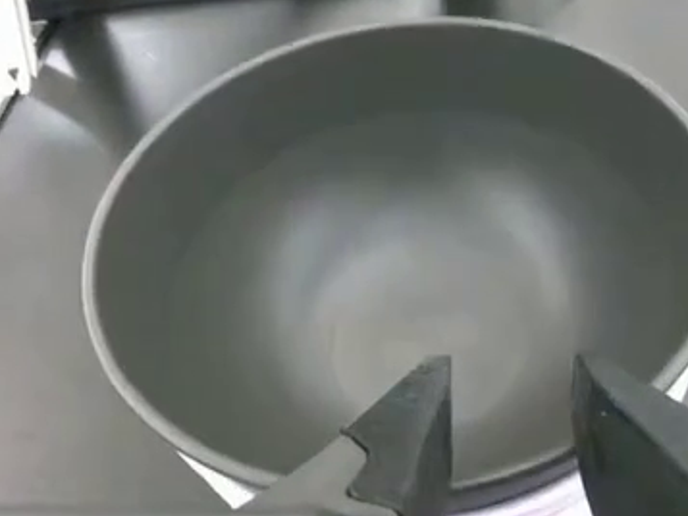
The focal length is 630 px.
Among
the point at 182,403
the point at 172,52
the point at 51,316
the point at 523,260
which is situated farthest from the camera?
the point at 172,52

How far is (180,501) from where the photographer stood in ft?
0.921

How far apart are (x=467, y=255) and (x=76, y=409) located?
0.218 meters

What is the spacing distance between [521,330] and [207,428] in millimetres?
98

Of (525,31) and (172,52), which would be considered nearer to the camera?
(525,31)

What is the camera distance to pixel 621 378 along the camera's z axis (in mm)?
87

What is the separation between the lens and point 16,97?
518 mm

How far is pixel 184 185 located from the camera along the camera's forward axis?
18.5cm

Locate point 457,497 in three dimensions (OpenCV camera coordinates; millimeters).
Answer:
(19, 41, 103)

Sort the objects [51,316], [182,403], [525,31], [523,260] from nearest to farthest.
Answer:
1. [182,403]
2. [525,31]
3. [523,260]
4. [51,316]

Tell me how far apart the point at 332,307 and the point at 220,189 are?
0.164ft

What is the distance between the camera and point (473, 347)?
0.192 m

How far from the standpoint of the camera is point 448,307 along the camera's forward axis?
201 mm

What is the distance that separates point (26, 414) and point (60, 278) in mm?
85

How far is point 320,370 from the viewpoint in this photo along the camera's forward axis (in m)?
0.194

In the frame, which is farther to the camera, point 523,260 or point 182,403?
point 523,260

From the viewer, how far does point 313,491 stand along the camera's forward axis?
0.201 ft

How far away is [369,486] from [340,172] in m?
0.159

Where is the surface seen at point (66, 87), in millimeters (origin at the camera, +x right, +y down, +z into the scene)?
(-206, -129, 513)

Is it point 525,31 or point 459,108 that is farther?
point 459,108

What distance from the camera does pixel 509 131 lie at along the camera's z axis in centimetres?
19.5

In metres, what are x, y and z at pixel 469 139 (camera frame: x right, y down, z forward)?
(0.042, -0.039, 0.202)
